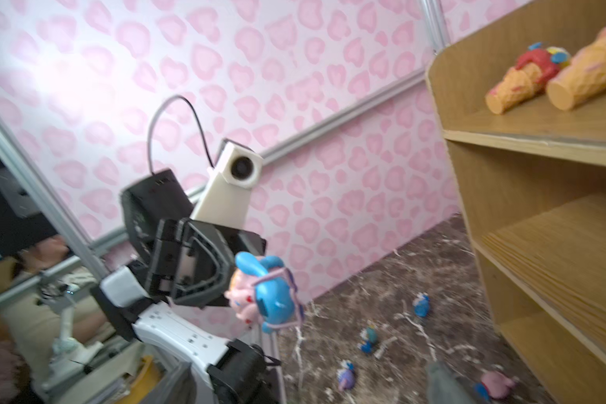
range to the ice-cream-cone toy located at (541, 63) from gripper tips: 316 mm
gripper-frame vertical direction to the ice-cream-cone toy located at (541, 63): up
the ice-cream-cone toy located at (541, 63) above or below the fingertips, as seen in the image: above
